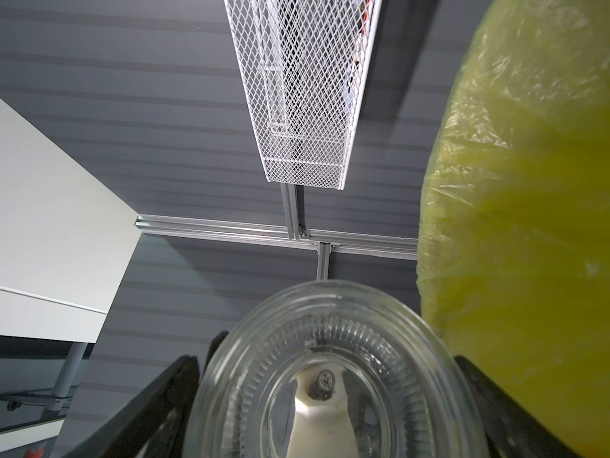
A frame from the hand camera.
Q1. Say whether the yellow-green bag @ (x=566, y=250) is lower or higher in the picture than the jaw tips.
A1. Higher

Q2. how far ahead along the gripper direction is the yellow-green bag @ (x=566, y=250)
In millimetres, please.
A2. 85 millimeters

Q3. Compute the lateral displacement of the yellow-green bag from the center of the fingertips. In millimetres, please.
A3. Right: 157 millimeters

